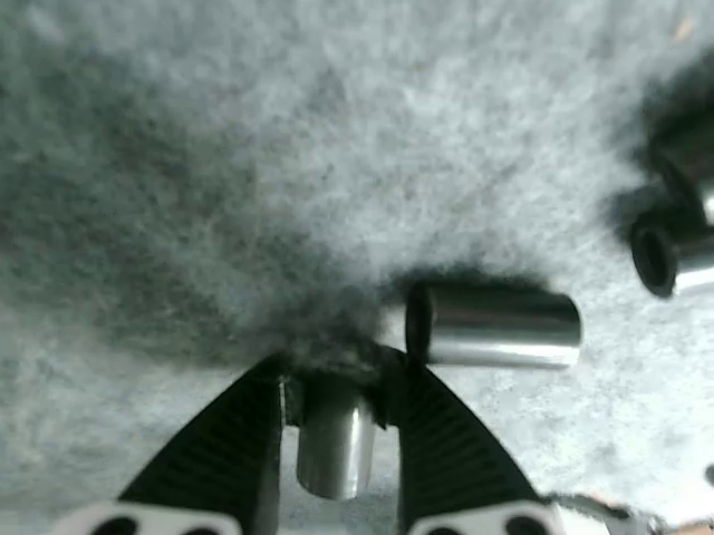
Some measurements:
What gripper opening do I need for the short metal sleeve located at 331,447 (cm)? 1.7
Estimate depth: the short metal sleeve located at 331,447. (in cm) 11.0
